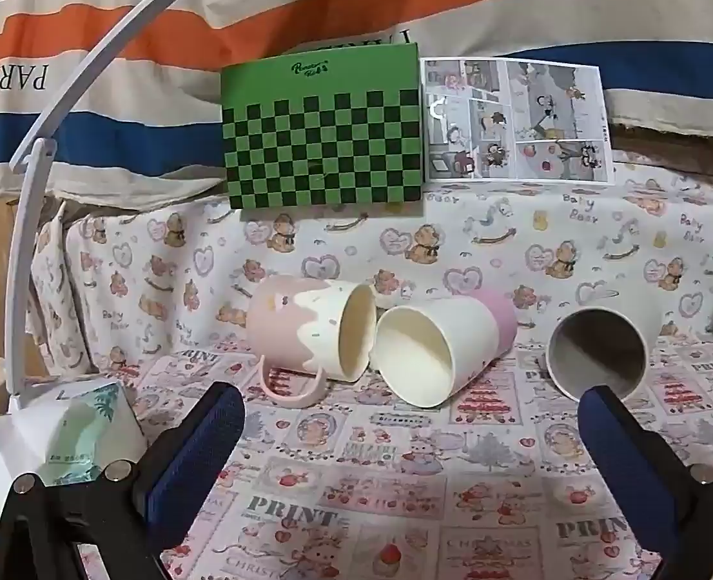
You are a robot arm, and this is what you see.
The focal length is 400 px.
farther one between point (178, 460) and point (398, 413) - point (398, 413)
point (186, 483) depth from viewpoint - 8 centimetres
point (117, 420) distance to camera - 21 centimetres
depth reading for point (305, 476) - 23 centimetres
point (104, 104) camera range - 35 centimetres
